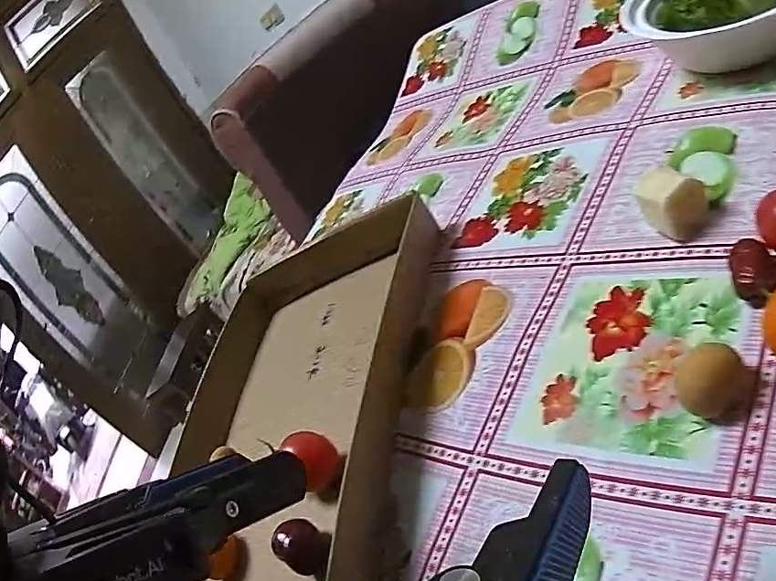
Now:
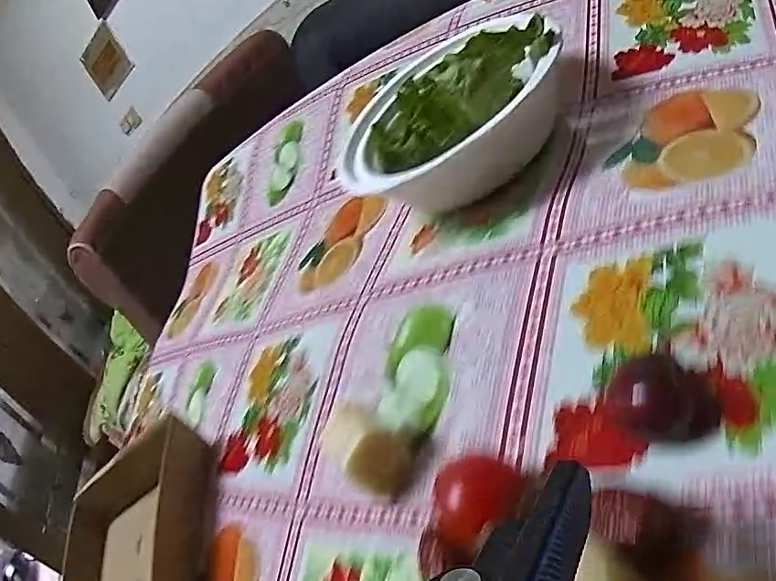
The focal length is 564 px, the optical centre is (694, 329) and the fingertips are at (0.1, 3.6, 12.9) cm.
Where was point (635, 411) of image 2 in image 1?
out of view
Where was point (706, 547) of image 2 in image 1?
out of view
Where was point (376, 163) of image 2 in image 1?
[658, 24]
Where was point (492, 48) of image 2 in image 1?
out of view
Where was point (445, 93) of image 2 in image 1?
out of view
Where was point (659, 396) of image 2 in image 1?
out of view
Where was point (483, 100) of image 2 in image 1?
out of view
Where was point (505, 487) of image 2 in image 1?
out of view
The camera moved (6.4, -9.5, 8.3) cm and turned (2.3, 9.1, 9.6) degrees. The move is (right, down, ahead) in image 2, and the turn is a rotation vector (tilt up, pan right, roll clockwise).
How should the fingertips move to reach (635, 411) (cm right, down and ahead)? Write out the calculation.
Same point in image 1: out of view, so can't triangulate
Depth by eye ≈ 16.5 cm
Right of the camera = (x − centre x) × depth / focal length = (635 − 694) × 16.5 / 564 = -1.7 cm
Down from the camera = (y − centre y) × depth / focal length = (411 − 329) × 16.5 / 564 = 2.4 cm
Offset = (right, down, depth) − fingertips = (-1.7, 2.4, 16.5) − (0.1, 3.6, 12.9) = (-1.8, -1.2, 3.6) cm
Would the fingertips close on that exact spot? no
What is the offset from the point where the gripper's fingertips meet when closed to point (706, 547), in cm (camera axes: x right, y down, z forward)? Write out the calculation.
Same point in image 1: out of view, so can't triangulate
Depth by eye ≈ 15.2 cm
Right of the camera ≈ 0.3 cm
Down from the camera ≈ 6.2 cm
Offset = (right, down, depth) − fingertips = (0.3, 6.2, 15.2) − (0.1, 3.6, 12.9) = (0.2, 2.6, 2.3) cm
Would the fingertips close on that exact spot? no
